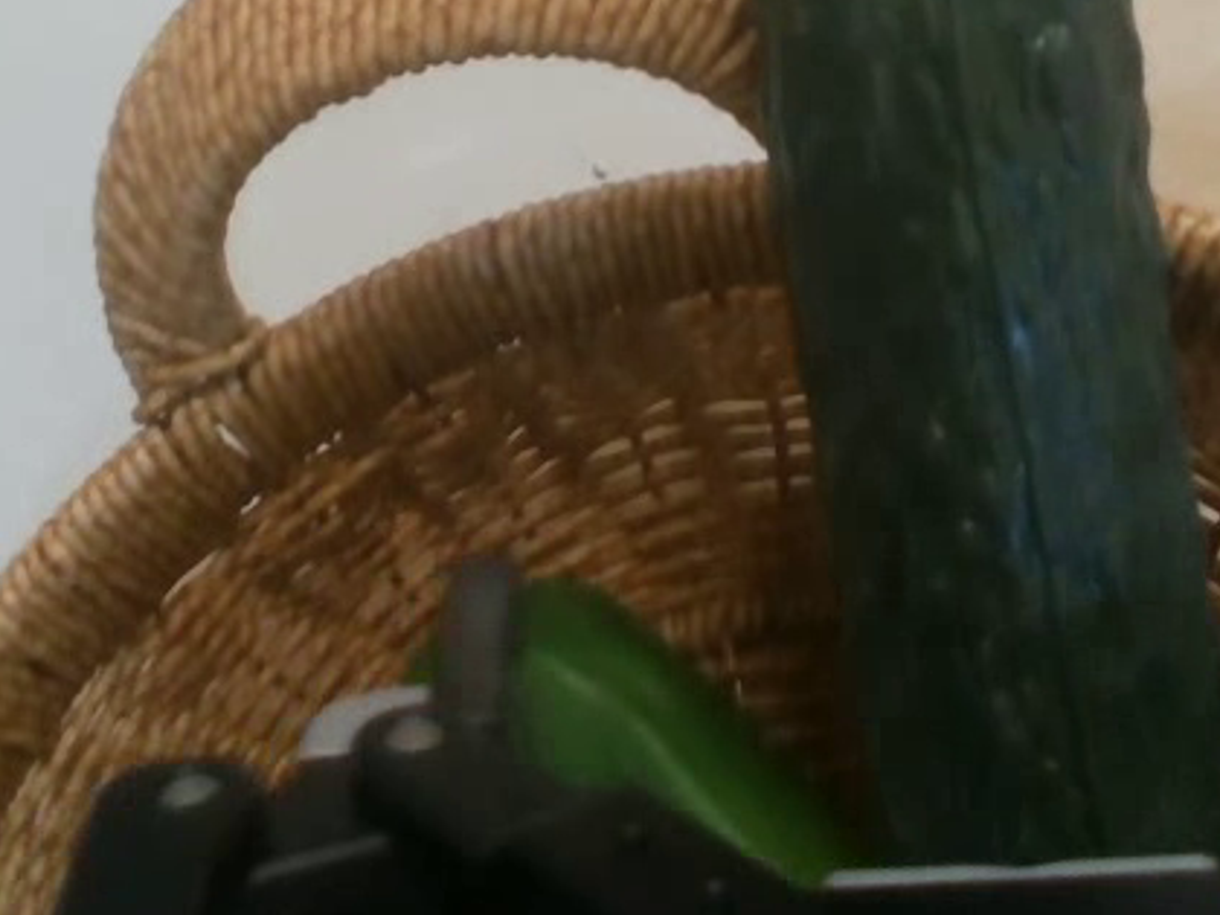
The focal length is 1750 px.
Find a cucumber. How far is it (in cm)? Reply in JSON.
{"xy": [957, 123], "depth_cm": 17.5}
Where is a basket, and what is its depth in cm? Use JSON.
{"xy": [564, 387], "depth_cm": 25.3}
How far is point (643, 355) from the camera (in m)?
0.250
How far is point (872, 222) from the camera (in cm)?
18.0
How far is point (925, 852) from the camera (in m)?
0.185
